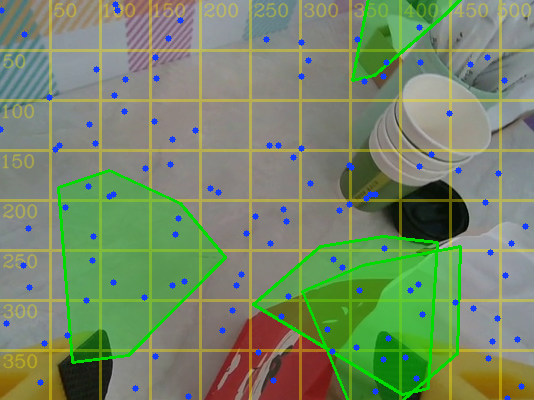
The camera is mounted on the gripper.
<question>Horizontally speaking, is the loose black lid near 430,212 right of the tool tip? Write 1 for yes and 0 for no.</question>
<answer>1</answer>
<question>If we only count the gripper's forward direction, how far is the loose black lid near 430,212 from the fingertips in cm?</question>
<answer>32.6</answer>
